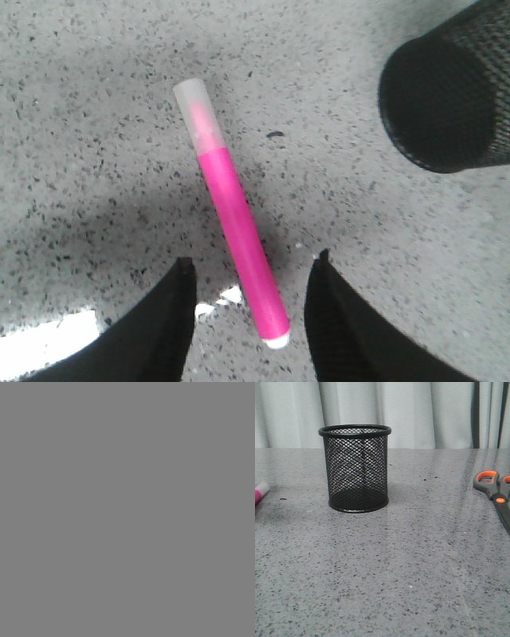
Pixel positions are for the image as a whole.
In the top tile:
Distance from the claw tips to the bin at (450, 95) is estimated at 13.1 centimetres.
